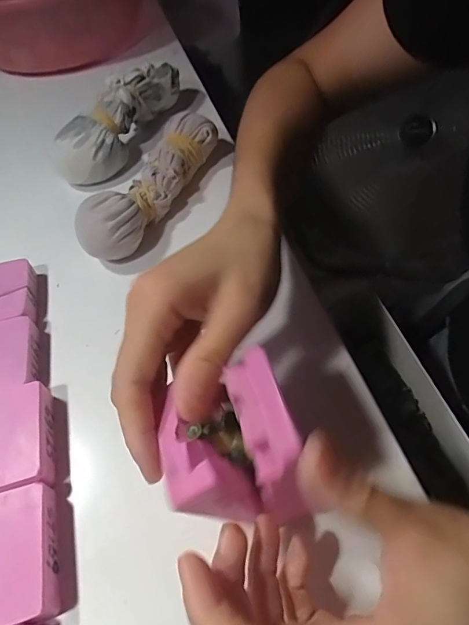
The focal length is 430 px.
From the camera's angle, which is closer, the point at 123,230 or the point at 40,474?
the point at 40,474

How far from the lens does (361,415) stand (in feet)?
0.81

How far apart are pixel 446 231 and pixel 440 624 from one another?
1.05 meters

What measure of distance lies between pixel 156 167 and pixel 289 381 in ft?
0.66

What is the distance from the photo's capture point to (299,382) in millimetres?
263

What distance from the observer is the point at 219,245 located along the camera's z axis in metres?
0.20

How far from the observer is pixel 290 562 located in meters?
0.18

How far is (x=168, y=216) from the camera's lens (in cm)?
35.3

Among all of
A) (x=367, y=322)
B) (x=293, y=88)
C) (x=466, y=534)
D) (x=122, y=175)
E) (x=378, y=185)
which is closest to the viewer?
(x=466, y=534)

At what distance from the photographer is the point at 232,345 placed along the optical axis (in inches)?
7.23

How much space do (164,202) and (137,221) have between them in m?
0.03

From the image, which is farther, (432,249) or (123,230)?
(432,249)

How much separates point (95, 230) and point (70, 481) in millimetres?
163

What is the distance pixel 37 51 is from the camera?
476 millimetres

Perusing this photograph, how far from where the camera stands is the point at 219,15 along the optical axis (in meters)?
0.69

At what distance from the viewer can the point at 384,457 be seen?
23.0 centimetres

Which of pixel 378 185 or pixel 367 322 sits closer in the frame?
pixel 367 322

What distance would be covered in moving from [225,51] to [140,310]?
2.094ft

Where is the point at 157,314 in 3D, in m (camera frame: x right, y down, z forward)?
(-0.032, 0.001, 0.179)

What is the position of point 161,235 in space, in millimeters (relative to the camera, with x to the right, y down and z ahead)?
(-59, -62, 346)

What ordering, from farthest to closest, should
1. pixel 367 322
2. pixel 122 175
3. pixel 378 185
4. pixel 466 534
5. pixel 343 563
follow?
pixel 378 185
pixel 122 175
pixel 367 322
pixel 343 563
pixel 466 534

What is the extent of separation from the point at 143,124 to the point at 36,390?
0.29 m

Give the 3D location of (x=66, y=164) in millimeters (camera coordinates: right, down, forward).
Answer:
(-139, -122, 356)
